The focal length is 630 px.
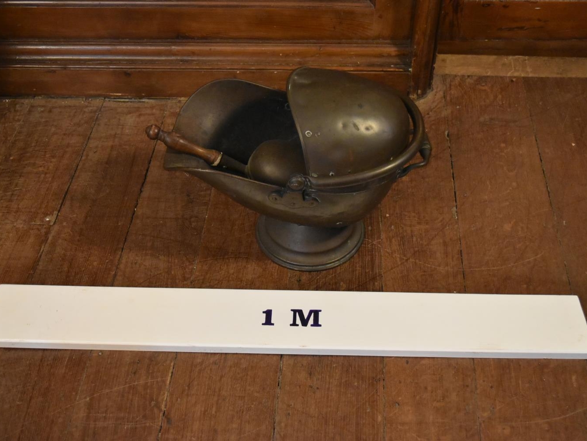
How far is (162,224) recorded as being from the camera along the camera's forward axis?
4.36ft

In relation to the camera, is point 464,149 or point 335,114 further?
point 464,149

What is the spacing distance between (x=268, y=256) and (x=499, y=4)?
895mm

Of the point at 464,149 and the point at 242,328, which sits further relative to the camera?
the point at 464,149

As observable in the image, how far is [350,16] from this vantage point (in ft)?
4.80

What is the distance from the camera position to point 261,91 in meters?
1.20

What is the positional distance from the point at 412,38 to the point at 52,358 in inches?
41.1

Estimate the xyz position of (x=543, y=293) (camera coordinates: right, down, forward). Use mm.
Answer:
(474, 138, 1200)

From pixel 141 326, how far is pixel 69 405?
176mm

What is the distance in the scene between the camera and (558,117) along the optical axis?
4.97ft

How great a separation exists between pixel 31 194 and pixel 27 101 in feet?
1.10

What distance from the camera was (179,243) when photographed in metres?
1.30

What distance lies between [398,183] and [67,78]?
2.83 feet

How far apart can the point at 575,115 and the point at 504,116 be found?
0.17m

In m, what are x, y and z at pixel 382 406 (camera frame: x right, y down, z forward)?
(0.15, 0.31, 1.06)

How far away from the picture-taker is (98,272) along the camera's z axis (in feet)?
4.10

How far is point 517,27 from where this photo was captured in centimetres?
163

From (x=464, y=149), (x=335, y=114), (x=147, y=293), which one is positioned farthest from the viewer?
(x=464, y=149)

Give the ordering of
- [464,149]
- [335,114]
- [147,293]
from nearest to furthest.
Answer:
[335,114]
[147,293]
[464,149]

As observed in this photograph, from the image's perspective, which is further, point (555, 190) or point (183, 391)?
point (555, 190)

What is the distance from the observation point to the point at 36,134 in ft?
4.98

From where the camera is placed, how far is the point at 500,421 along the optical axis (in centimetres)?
105

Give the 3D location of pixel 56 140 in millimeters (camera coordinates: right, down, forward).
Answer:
(-566, -191, 1504)
